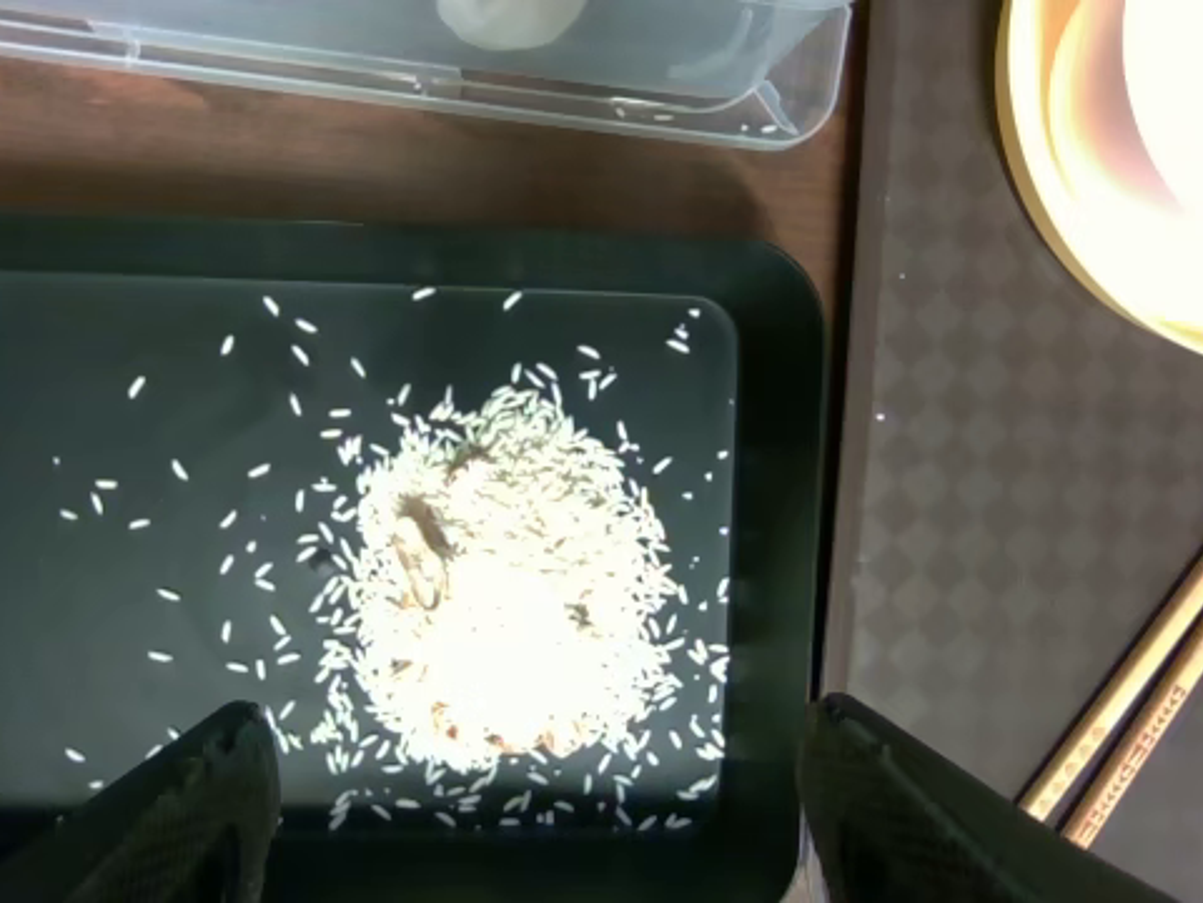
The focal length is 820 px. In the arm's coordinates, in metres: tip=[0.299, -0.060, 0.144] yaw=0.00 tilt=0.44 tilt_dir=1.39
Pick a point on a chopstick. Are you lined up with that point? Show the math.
Chopstick: at (1129, 681)
Where the gripper would land: (483, 554)
Gap right in the image ≈ 0.206 m
Gap up in the image ≈ -0.040 m
Image right, in the arm's axes = (cos(yaw), sin(yaw)) = (cos(0.00), sin(0.00)) = (1.000, 0.000)
Image up, in the arm's axes = (-sin(yaw), cos(yaw)) = (0.000, 1.000)
Move = gap right · image right + gap up · image up = 0.206 · (1.000, 0.000) + (-0.040) · (0.000, 1.000) = (0.206, -0.040) m
Goal = tip + move = (0.299, -0.060) + (0.206, -0.040) = (0.505, -0.100) m
Length of the move = √(0.206² + (-0.040)²) = 0.210 m
Lined up (within 0.02 m)? 0.210 ≥ 0.02, so no
